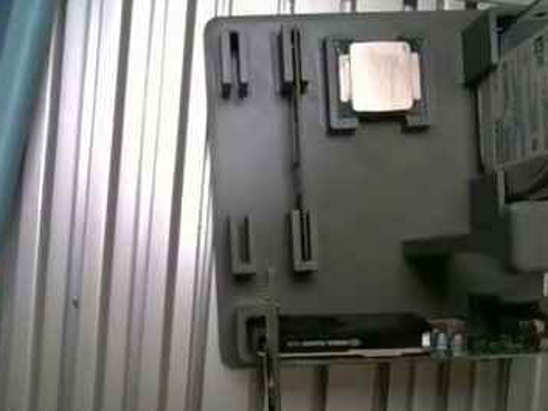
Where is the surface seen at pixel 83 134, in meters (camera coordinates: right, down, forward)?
(-0.119, -0.044, 0.379)

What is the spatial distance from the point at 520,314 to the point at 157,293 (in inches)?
8.42

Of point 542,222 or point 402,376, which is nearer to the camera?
point 542,222

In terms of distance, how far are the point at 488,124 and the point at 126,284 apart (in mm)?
240

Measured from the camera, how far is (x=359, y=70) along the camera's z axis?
0.384 meters

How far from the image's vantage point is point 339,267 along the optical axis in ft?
1.250

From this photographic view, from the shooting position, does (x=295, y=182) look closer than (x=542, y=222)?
No

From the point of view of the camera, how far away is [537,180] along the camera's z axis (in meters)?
0.329

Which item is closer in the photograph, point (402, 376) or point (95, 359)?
point (95, 359)

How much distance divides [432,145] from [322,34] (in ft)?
0.319

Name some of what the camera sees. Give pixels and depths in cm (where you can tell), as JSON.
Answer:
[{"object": "silver processor chip", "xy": [378, 72], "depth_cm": 38.5}, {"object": "grey holder", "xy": [356, 210], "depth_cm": 38.7}, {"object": "slatted bench", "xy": [124, 366], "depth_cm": 36.7}, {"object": "ram", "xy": [272, 366]}]

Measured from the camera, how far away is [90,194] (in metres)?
0.375

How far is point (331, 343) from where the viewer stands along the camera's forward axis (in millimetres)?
302

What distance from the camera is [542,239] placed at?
252 millimetres

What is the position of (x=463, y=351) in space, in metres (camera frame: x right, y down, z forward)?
(0.096, 0.074, 0.309)

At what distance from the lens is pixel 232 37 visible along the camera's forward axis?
0.380 m

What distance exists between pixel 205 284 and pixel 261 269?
3.7 cm

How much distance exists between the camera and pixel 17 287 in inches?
14.28
